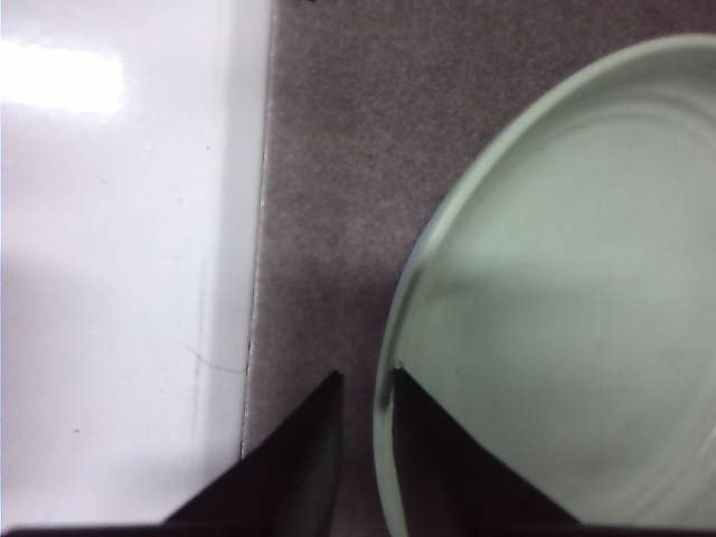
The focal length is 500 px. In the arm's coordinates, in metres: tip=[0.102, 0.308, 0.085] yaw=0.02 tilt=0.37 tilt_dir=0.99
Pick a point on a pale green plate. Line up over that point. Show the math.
Pale green plate: pixel (553, 313)
Spot straight below the gripper: (333, 337)
Offset right in the picture ≈ 0.068 m
Offset up in the picture ≈ 0.013 m
Picture right, in the arm's axes = (cos(yaw), sin(yaw)) = (cos(0.02), sin(0.02)) = (1.000, 0.020)
Picture up, in the arm's axes = (-sin(yaw), cos(yaw)) = (-0.020, 1.000)
Move = offset right × picture right + offset up × picture up = 0.068 × (1.000, 0.020) + 0.013 × (-0.020, 1.000) = (0.068, 0.014) m
Target = tip + move = (0.102, 0.308) + (0.068, 0.014) = (0.170, 0.322) m
Length of the move = √(0.068² + 0.014²) = 0.069 m
Lined up before the move (within 0.02 m)? 0.069 ≥ 0.02, so no
